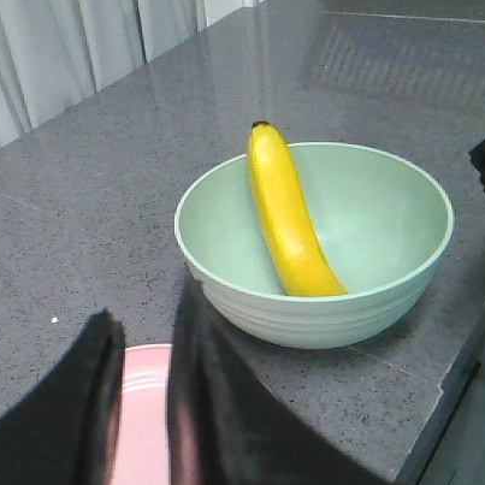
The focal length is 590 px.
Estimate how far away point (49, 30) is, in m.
0.847
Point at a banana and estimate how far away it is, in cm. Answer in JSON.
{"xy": [306, 274], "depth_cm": 45.4}
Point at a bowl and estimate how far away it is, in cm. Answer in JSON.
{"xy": [384, 218], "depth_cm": 49.1}
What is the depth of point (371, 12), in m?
1.015
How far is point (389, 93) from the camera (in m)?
0.771
